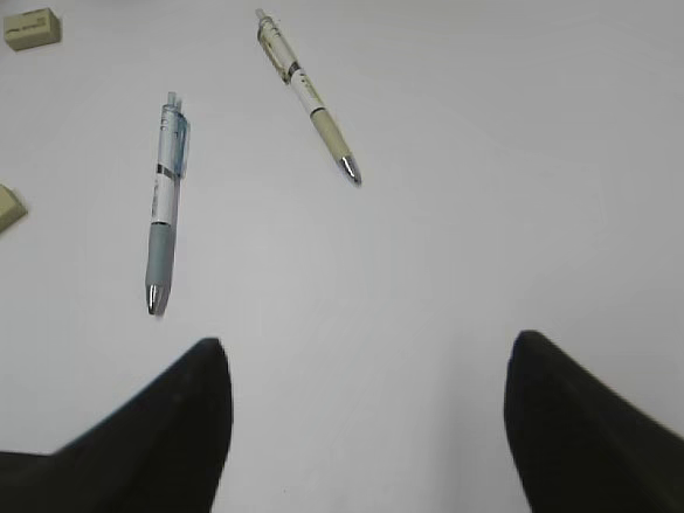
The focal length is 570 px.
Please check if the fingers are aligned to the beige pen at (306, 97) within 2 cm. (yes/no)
No

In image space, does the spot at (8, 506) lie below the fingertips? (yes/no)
Yes

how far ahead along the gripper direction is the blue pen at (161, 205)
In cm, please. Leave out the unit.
23.0

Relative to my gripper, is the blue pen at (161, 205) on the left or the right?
left

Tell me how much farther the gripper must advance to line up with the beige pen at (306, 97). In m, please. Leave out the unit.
0.280

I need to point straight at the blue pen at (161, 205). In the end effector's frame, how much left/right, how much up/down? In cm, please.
left by 12.0, then down by 4.0

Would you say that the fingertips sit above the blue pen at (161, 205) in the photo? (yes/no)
No

